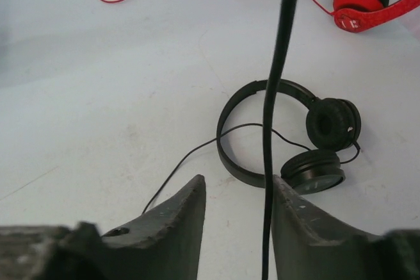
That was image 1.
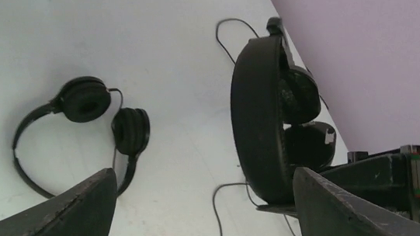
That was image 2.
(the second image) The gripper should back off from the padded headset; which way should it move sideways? Right.
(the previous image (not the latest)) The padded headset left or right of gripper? Right.
